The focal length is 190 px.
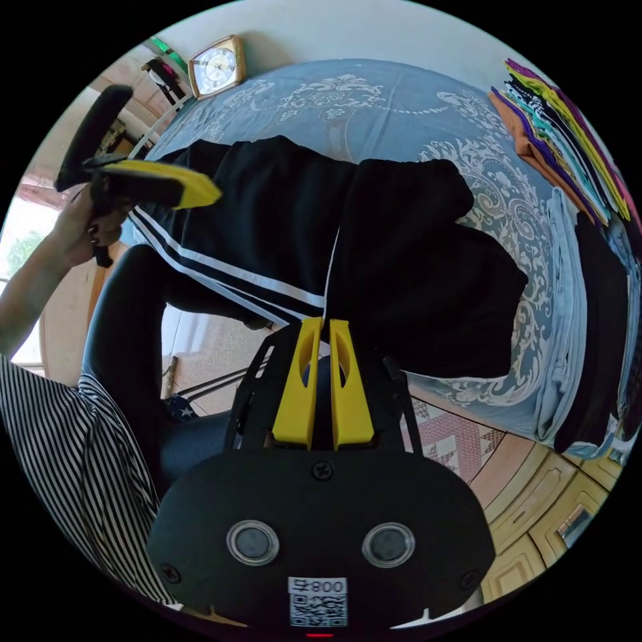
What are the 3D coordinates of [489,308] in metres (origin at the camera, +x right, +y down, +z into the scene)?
(0.194, -0.022, 0.169)

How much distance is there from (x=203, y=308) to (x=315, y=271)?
0.53 m

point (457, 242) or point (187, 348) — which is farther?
point (187, 348)

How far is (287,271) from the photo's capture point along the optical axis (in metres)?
0.23

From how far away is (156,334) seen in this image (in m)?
0.35

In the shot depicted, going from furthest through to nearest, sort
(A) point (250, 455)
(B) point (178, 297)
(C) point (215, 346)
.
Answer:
1. (C) point (215, 346)
2. (B) point (178, 297)
3. (A) point (250, 455)

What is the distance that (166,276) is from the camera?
37.8 cm

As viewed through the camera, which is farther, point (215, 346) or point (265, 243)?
point (215, 346)

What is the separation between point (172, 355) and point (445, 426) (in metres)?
1.79

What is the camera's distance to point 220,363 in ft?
3.35

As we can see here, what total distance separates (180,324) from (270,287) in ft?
4.20

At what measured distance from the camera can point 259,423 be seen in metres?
0.06

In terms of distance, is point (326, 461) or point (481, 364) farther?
point (481, 364)

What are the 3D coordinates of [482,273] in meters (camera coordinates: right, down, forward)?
(0.187, -0.064, 0.171)

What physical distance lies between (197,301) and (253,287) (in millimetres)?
421

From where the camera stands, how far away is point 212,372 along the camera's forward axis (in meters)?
1.02

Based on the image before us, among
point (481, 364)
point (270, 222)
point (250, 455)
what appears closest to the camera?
point (250, 455)

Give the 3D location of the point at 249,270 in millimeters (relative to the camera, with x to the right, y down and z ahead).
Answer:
(-103, -78, 239)

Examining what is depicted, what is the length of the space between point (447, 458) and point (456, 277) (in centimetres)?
109.5

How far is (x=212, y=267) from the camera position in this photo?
9.95 inches

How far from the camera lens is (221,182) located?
0.805 feet

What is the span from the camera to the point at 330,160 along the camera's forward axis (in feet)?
0.71

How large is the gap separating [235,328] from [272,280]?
2.953 feet
